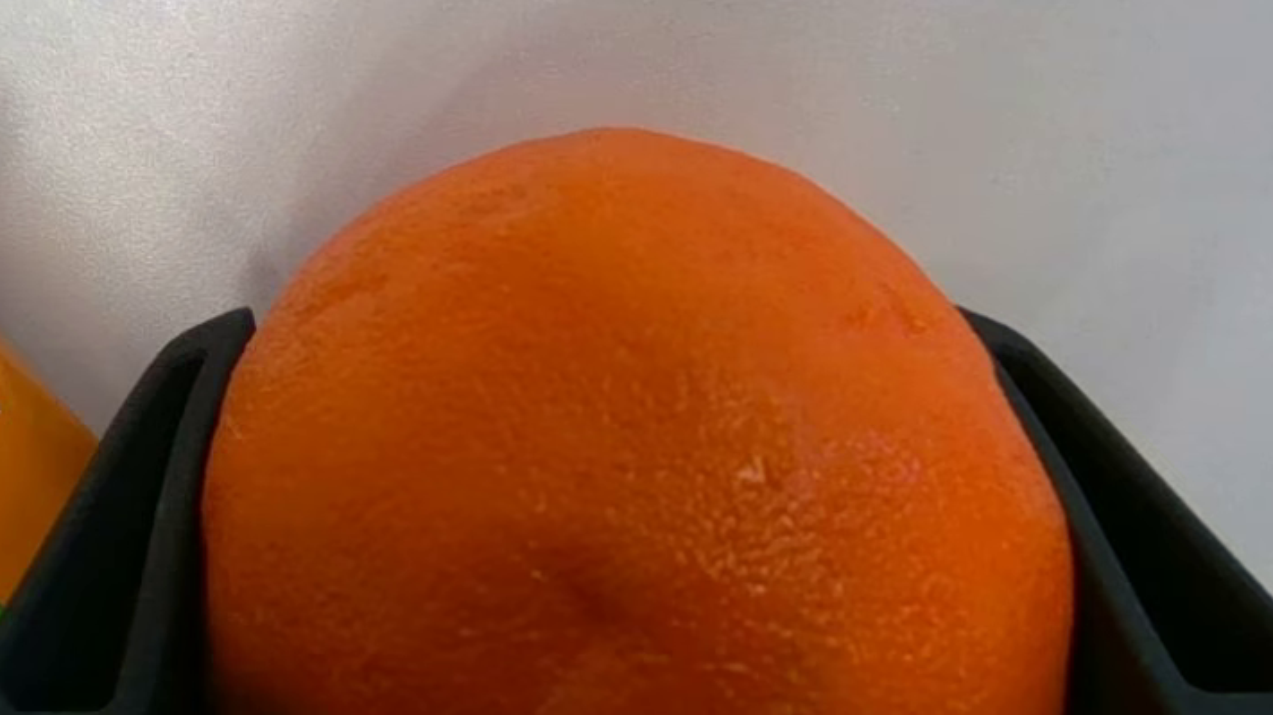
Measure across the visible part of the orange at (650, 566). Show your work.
Actual span ≈ 6.3 cm
Edge pixels: (205, 571), (1073, 562)
Span in pixels = √((1073 − 205)² + (571 − 562)²) = 868 px
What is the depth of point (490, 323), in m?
0.079
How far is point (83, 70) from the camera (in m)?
0.121
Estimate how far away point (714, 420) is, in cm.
7.4
